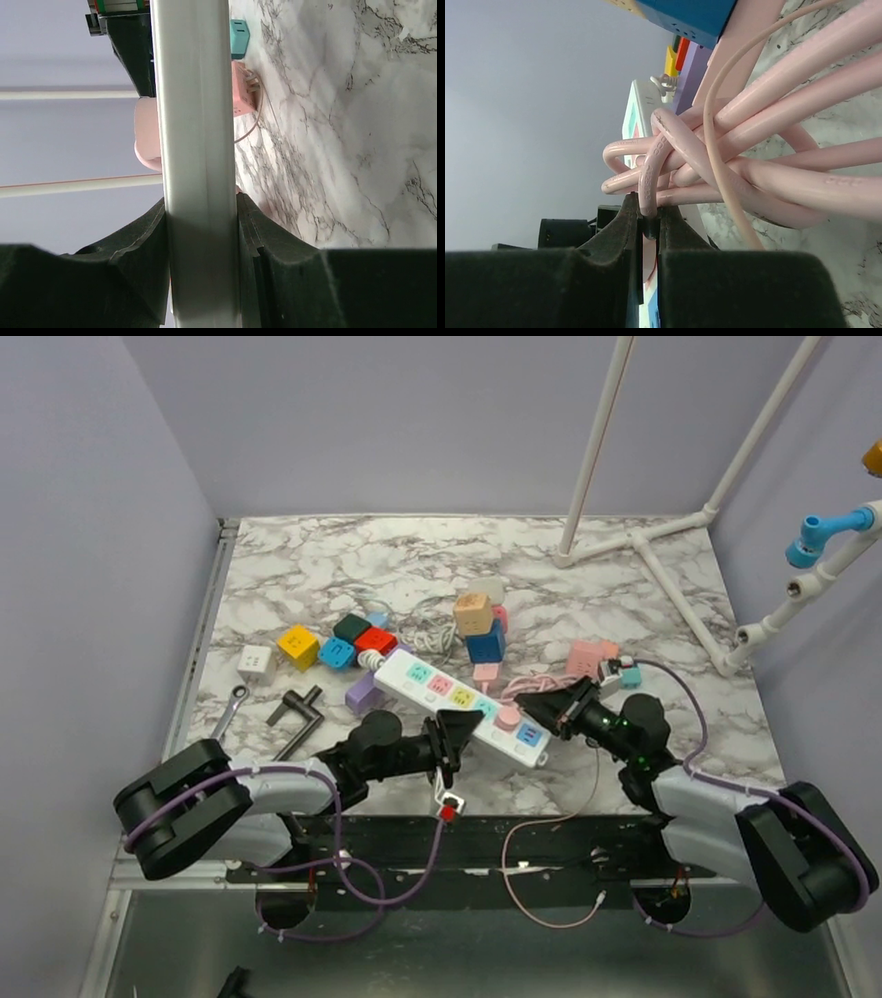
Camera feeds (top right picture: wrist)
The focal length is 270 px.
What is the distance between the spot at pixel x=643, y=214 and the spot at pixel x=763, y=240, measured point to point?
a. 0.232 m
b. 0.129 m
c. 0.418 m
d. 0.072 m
a
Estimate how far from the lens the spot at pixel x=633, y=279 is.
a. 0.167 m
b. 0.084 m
b
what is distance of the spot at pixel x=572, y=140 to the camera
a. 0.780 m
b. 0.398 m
a
